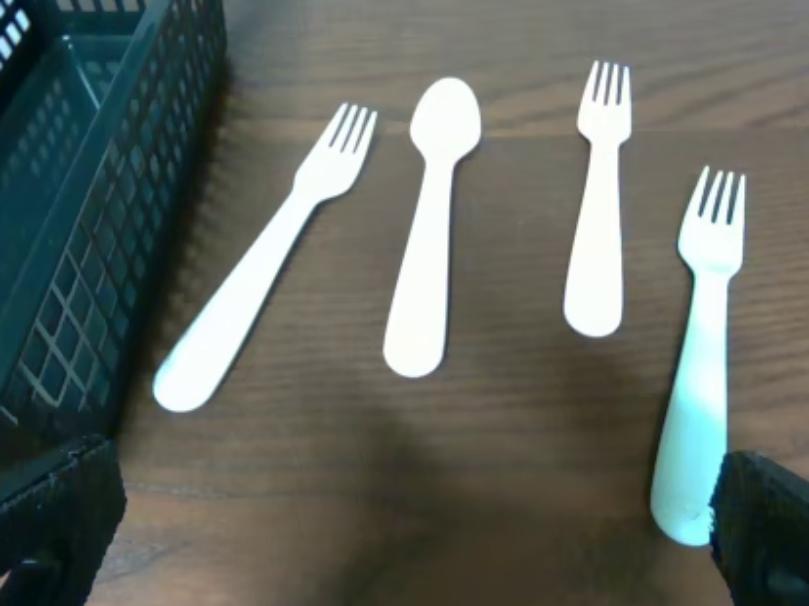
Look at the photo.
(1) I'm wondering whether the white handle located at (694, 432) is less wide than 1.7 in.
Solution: yes
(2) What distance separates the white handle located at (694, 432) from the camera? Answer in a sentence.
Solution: The white handle located at (694, 432) sits 0.218 m from the camera.
